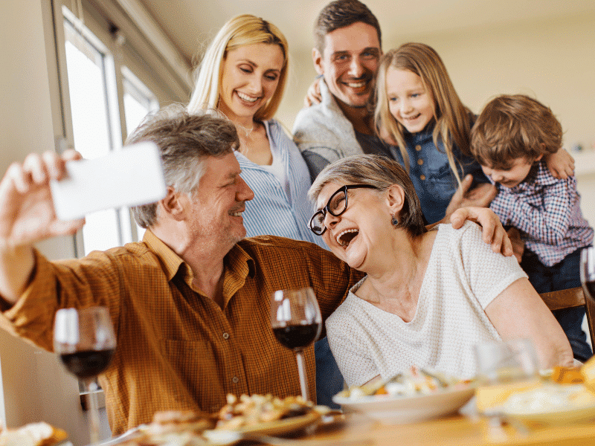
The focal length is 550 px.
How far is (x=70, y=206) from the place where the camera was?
84 centimetres

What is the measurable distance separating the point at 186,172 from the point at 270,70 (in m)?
0.93

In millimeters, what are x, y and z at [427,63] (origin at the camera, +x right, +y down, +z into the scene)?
(565, -695, 2371)

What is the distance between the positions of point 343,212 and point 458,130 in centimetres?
94

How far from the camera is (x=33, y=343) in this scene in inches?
43.4

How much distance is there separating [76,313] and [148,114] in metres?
0.93

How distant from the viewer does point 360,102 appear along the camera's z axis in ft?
7.77

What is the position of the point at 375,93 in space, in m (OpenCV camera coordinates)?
(0.34, -0.56, 2.35)

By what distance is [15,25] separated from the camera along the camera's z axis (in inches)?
63.2

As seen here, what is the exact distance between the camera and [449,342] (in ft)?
4.86

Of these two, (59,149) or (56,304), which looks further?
(59,149)

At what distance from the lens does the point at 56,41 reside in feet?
6.55

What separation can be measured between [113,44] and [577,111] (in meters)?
2.26

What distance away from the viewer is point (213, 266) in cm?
155

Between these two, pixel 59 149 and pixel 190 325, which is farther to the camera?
pixel 59 149

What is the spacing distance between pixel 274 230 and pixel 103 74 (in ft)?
4.25

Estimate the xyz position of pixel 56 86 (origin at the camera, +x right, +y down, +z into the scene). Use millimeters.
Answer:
(-831, -470, 1897)

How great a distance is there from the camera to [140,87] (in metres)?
3.15

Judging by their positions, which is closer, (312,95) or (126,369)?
(126,369)

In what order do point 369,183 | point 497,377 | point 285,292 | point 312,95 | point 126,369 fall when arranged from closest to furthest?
point 497,377 < point 285,292 < point 126,369 < point 369,183 < point 312,95

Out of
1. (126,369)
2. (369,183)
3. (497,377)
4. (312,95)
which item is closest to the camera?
(497,377)

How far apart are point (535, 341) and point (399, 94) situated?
1.26 m

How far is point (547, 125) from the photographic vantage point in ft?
7.55
